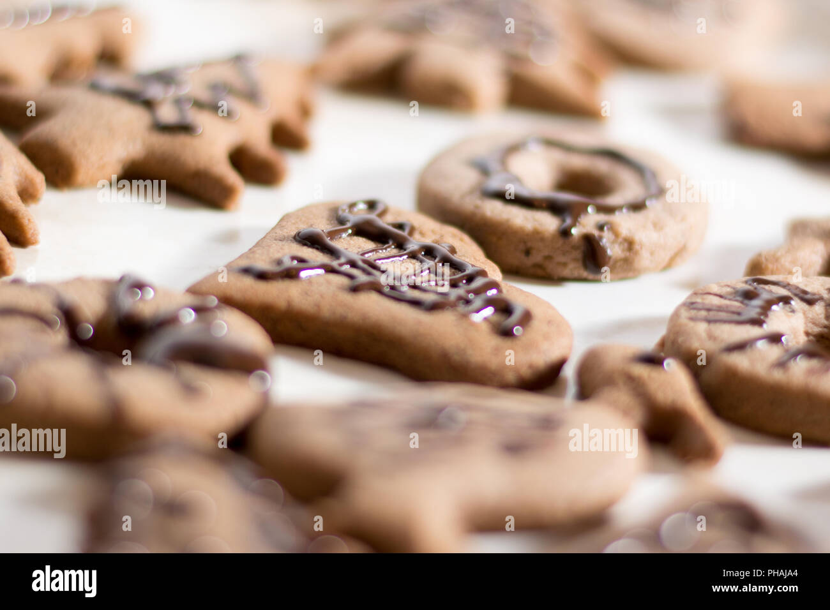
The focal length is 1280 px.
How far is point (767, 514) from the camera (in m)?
0.189
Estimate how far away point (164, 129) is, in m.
0.262
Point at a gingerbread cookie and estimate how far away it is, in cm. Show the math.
Pixel: (445, 464)
Endpoints: (256, 461), (645, 461)
Span in pixels = 645 − 256 = 389 px
True span ≈ 5.4 cm
Depth = focal length × true span ÷ span in pixels = 1280 × 5.4 ÷ 389 = 17.8 cm
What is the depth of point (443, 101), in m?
0.345
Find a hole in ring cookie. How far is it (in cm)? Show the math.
Pixel: (584, 182)
Endpoints: (556, 180), (616, 186)
Span in pixels = √((616 − 556)² + (186 − 180)²) = 60 px
True span ≈ 1.3 cm
Depth = focal length × true span ÷ span in pixels = 1280 × 1.3 ÷ 60 = 27.7 cm
